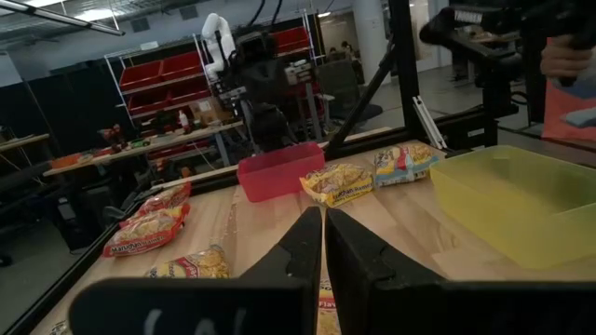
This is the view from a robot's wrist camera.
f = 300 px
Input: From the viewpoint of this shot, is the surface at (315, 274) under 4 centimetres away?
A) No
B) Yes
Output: A
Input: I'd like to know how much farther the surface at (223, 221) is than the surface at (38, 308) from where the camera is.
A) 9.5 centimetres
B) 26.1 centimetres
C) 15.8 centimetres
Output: C
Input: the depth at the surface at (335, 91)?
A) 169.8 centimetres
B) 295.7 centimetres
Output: B
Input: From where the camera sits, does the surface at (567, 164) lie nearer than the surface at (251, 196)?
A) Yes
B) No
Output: A
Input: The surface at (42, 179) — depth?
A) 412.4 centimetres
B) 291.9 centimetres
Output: B
